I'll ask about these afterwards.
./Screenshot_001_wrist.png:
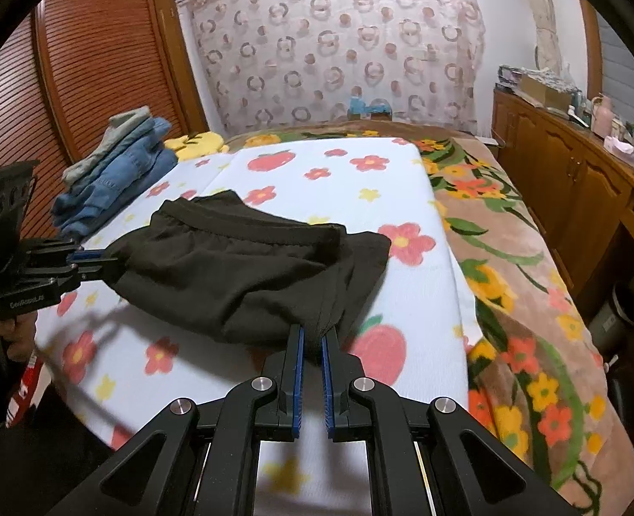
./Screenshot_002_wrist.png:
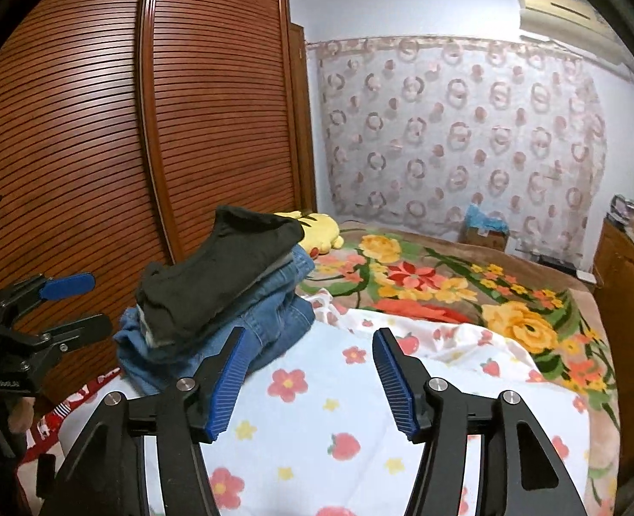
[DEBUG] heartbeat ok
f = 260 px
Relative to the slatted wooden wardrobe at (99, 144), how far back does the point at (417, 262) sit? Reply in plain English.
The point at (417, 262) sits deeper in the scene than the slatted wooden wardrobe at (99, 144), by 579 mm.

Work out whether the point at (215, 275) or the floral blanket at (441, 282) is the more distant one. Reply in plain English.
Given the point at (215, 275) and the floral blanket at (441, 282), the farther one from the lens is the floral blanket at (441, 282).

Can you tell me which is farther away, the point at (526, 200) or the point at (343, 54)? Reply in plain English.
Of the point at (526, 200) and the point at (343, 54), the camera is farther from the point at (343, 54).

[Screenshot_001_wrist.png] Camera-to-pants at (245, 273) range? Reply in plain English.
The depth of the pants at (245, 273) is 168 mm.

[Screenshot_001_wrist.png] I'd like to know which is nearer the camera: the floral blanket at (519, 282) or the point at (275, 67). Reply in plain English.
Comparing the floral blanket at (519, 282) and the point at (275, 67), the smaller distance from the camera belongs to the floral blanket at (519, 282).

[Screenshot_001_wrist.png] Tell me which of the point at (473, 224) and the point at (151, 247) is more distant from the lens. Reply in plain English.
Looking at the point at (473, 224) and the point at (151, 247), the one further back is the point at (473, 224).

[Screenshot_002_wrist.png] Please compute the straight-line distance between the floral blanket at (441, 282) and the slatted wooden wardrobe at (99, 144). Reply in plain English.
Measured point to point, the floral blanket at (441, 282) and the slatted wooden wardrobe at (99, 144) are 1228 mm apart.

